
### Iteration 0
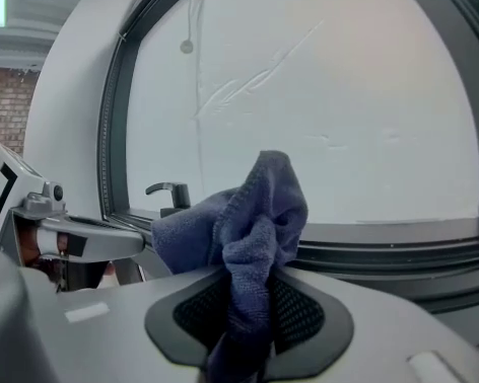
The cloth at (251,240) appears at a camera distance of 0.087 m.
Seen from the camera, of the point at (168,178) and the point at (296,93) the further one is the point at (168,178).
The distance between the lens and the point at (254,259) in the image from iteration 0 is 0.083 m.

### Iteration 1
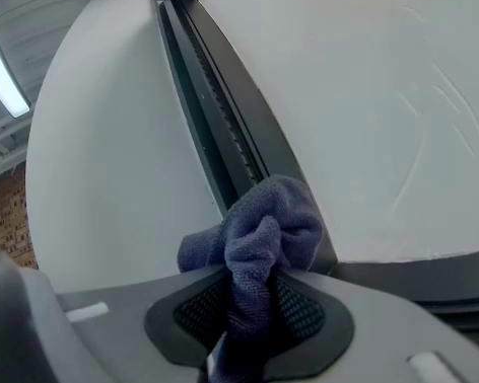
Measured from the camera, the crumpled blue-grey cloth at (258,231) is 0.098 m away.
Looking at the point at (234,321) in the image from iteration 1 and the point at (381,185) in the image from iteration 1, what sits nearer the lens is the point at (234,321) in the image from iteration 1.
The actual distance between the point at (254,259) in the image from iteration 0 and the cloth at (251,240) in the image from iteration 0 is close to 0.011 m.
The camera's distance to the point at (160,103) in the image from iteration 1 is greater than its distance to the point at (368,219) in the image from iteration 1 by 0.101 m.
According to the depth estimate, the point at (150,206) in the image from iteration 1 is 0.200 m from the camera.
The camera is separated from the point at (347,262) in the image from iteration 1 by 0.168 m.
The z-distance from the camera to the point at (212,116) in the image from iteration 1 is 0.172 m.
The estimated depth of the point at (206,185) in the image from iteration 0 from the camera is 0.257 m.
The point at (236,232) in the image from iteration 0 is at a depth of 0.094 m.
